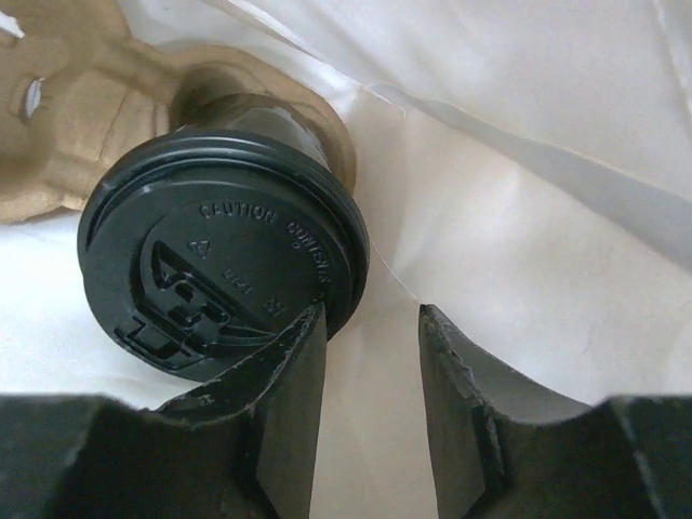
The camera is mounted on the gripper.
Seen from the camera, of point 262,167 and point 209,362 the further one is point 209,362.
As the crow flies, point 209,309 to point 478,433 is 12 cm.
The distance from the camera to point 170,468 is 5 cm.
